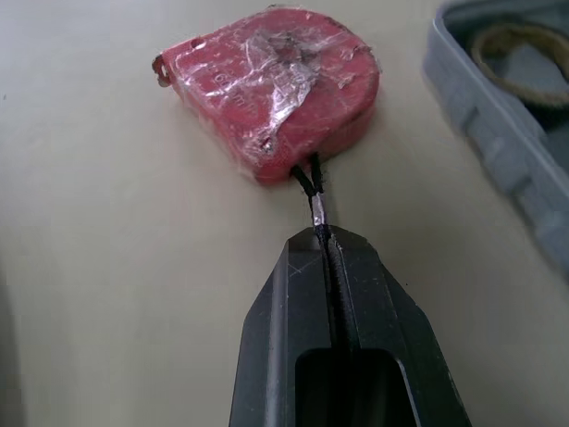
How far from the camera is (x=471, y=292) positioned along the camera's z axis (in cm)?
9.0

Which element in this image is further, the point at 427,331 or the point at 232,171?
the point at 232,171

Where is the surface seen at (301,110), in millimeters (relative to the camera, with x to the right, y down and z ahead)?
(5, -29, 103)

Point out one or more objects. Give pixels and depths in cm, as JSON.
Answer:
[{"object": "red tape measure", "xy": [269, 87], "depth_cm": 10.7}]

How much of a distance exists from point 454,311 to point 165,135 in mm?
96

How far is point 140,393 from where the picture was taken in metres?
0.08

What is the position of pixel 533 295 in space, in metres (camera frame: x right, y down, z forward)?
(0.062, 0.020, 0.090)

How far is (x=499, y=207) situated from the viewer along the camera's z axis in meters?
0.10

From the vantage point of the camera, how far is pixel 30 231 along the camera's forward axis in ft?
0.33

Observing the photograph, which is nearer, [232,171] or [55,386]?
[55,386]

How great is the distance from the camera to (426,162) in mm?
108

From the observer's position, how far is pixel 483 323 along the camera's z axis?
87 mm

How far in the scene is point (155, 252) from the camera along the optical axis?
0.10m

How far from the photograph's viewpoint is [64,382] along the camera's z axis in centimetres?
8.4

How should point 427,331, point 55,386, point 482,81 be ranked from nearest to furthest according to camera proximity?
point 427,331
point 55,386
point 482,81

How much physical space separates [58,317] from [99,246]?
20 mm

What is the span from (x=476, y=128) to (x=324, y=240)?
61 mm

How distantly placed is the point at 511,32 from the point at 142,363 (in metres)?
0.15
